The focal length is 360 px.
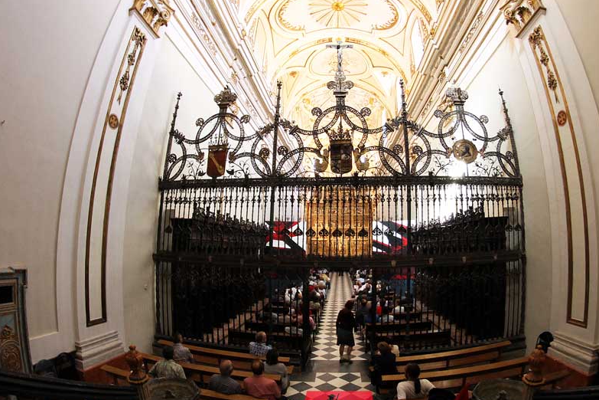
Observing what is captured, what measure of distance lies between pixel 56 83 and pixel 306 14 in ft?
41.1

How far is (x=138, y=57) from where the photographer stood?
5.91 metres

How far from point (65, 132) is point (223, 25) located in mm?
5977

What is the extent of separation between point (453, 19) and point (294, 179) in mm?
6297

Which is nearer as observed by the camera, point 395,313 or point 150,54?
point 150,54

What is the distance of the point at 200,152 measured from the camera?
6498 millimetres

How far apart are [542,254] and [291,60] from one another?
14711mm

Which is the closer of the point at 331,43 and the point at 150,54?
the point at 150,54

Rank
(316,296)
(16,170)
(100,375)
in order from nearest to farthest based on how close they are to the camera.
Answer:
(16,170), (100,375), (316,296)

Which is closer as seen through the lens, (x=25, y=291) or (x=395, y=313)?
(x=25, y=291)

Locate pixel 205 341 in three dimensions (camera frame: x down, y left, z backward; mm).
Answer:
(2428, 1604, -6355)

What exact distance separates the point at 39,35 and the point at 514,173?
707cm

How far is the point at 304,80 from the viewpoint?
19812 mm

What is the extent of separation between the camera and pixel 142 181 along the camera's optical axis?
246 inches

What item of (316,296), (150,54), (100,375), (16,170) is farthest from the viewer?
(316,296)

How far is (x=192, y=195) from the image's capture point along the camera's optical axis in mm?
8216

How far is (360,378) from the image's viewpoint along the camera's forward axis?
569 cm

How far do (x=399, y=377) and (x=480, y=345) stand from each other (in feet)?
6.41

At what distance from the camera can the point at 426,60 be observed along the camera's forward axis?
11142mm

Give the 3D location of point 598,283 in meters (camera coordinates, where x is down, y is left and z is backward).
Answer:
(1.03, -3.71, -4.25)

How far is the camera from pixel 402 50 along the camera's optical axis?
50.3ft

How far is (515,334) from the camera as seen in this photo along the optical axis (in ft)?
19.3

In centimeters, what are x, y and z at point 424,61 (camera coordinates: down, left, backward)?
(-444, -405, -1132)
